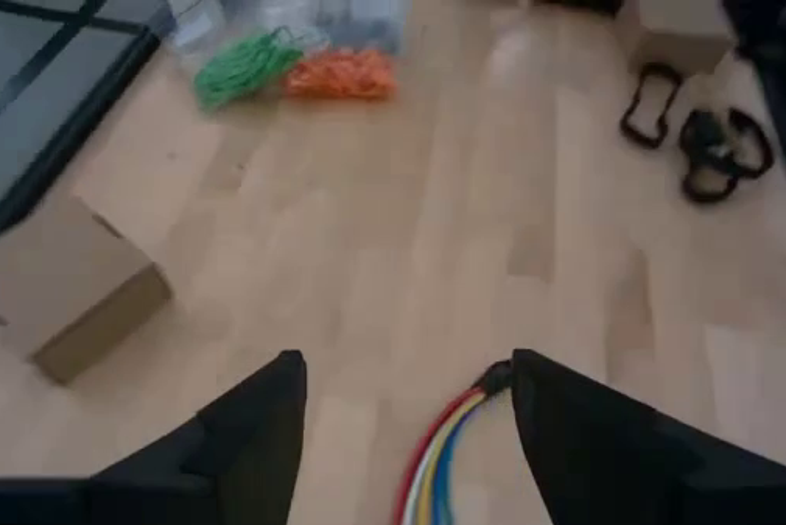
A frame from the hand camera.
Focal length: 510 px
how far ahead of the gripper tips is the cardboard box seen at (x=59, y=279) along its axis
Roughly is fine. For the fingertips to be even with the cardboard box seen at (x=59, y=279), the arm must advance 23 centimetres.
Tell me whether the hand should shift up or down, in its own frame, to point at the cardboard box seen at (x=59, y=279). In gripper coordinates, the vertical direction toward the cardboard box seen at (x=59, y=279) is down.
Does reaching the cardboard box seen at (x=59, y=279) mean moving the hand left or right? The side of the gripper that the cardboard box seen at (x=59, y=279) is on is the left.
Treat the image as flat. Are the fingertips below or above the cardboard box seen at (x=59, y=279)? In the image, the fingertips are below the cardboard box seen at (x=59, y=279).
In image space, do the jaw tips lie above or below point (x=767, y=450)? In the image, the jaw tips are above point (x=767, y=450).
